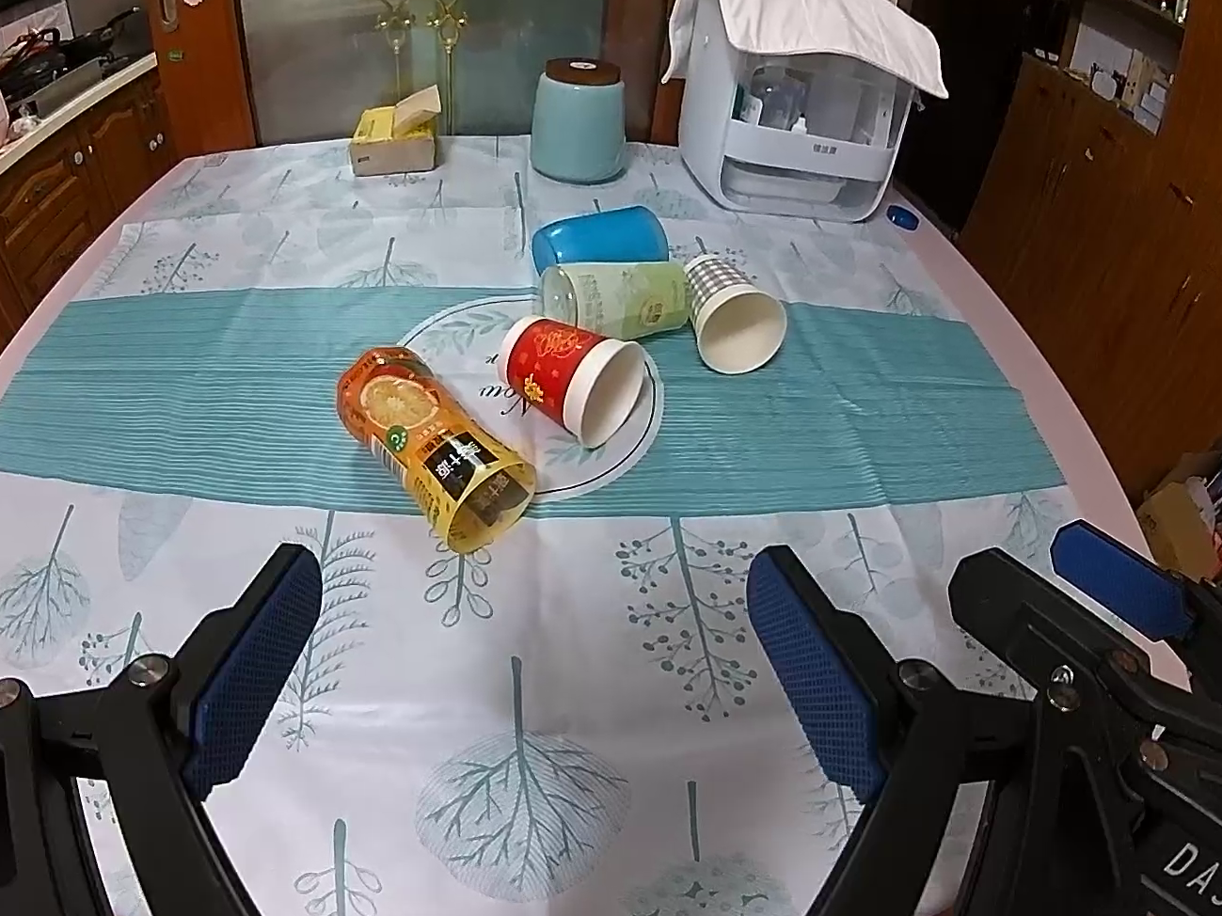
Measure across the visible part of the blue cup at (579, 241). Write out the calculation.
Real size: about 11.3 cm
Edge pixels: (531, 247), (664, 231)
Apparent size = sqrt((664 - 531)^2 + (247 - 231)^2) = 134 px
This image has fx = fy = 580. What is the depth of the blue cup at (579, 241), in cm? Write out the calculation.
Distance = focal length * real size / apparent size = 580 * 11.3 / 134 = 48.9 cm
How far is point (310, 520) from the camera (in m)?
0.326
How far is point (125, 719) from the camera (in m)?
0.057
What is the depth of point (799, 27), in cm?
43.9
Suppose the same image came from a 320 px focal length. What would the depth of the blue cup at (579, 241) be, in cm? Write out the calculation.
Distance = focal length * real size / apparent size = 320 * 11.3 / 134 = 27.0 cm
